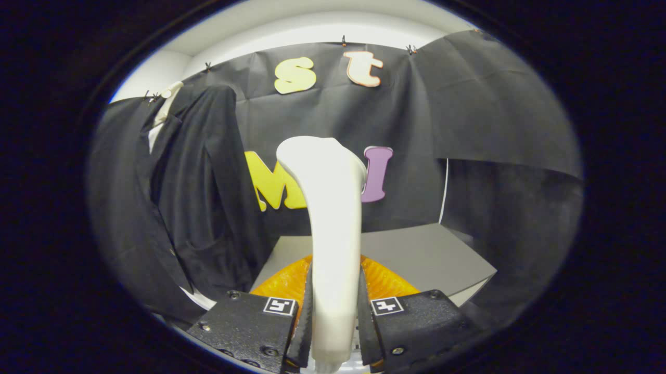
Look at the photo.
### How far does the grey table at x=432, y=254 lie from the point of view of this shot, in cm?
Looking through the camera, the grey table at x=432, y=254 is about 29.8 cm away.

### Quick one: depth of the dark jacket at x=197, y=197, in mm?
The camera is separated from the dark jacket at x=197, y=197 by 226 mm.

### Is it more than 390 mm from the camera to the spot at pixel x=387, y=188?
Yep

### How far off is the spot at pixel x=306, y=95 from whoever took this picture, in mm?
In camera coordinates, the spot at pixel x=306, y=95 has a depth of 592 mm.

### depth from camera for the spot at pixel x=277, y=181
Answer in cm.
The spot at pixel x=277, y=181 appears at a camera distance of 63.9 cm.

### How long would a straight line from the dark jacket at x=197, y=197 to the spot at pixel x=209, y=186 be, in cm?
The Euclidean distance from the dark jacket at x=197, y=197 to the spot at pixel x=209, y=186 measures 4.1 cm.

